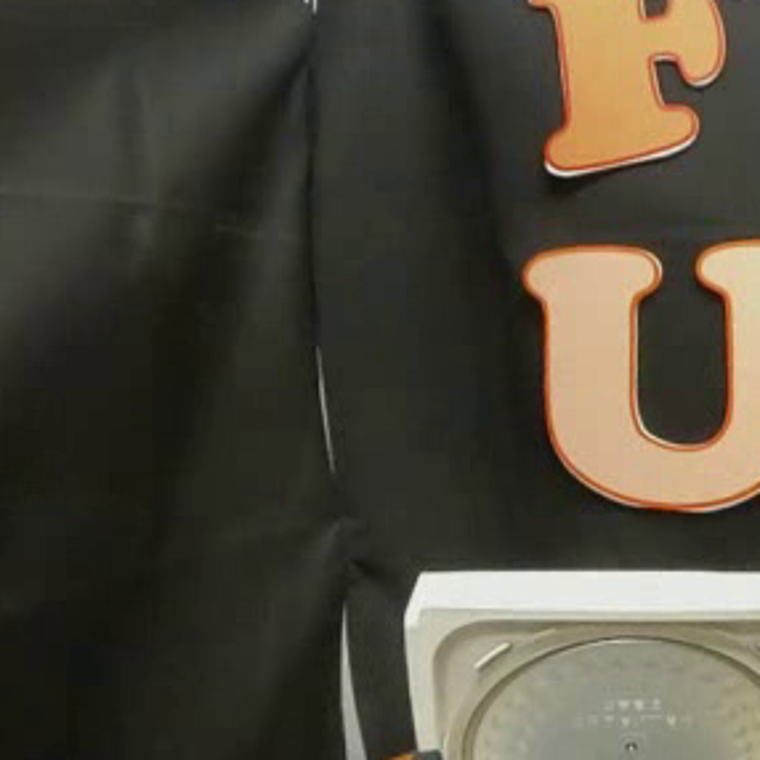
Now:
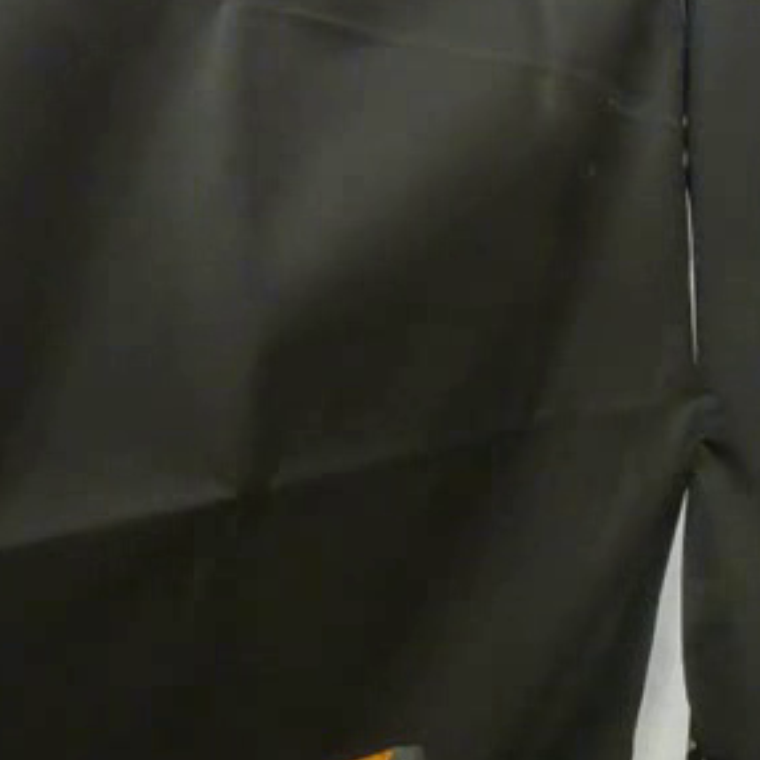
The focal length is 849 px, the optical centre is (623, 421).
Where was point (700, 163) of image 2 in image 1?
[321, 276]
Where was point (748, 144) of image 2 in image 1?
[366, 254]
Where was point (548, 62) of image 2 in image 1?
[145, 191]
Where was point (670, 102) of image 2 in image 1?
[289, 215]
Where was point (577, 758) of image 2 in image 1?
out of view
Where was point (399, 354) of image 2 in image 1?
out of view
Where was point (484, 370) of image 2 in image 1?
[93, 516]
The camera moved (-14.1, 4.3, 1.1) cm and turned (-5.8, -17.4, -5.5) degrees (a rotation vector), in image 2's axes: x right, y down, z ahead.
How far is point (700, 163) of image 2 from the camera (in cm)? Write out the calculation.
Same point in image 1: (321, 276)
Lens distortion: too large to triangulate
Depth: about 106.5 cm
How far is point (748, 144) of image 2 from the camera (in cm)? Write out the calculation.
Same point in image 1: (366, 254)
Lens distortion: too large to triangulate
Depth: about 103.7 cm
